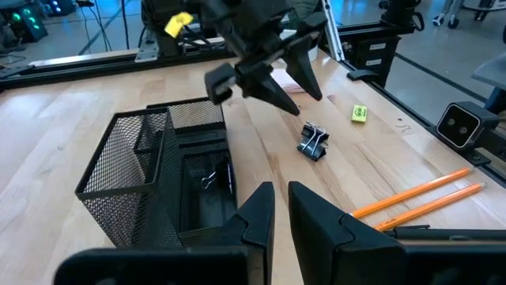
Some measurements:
L/R of the organizer at pixel (120, 193) w.r.t. gripper = Left
TCP correction for the orange pencil at pixel (408, 216) = 14.1 cm right, then 9.7 cm down
Hand cam up/down from the gripper's centerline for the organizer at pixel (120, 193) = Down
the small black binder clip at pixel (315, 135) fingertip range = 24.8 cm
left or right from the jaws to the small yellow-green eraser at pixel (359, 115) = Right
